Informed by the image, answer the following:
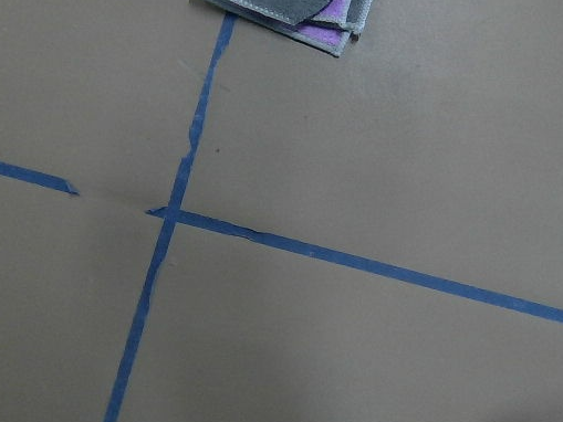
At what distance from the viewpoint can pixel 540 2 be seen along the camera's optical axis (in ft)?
1.320

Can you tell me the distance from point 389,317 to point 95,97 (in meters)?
0.288

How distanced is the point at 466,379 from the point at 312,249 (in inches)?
6.14

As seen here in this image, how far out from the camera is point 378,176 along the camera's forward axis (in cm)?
40.0

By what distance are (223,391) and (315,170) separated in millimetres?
184

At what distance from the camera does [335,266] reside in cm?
39.8

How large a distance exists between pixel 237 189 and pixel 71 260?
138mm

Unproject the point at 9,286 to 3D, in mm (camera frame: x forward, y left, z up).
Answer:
(405, 208, -58)

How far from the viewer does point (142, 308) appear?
0.402 meters

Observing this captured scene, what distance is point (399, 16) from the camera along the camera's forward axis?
406 millimetres

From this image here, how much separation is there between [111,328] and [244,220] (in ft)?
0.429

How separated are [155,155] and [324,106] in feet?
0.455

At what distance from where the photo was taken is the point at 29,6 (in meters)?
0.415

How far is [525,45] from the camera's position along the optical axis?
1.317 ft

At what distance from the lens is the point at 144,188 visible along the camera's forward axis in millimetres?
406

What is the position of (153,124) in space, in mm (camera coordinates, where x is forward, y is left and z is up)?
(408, 101, 69)

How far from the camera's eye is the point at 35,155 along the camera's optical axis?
40.9cm

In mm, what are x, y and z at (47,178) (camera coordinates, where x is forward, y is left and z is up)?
(408, 182, 26)
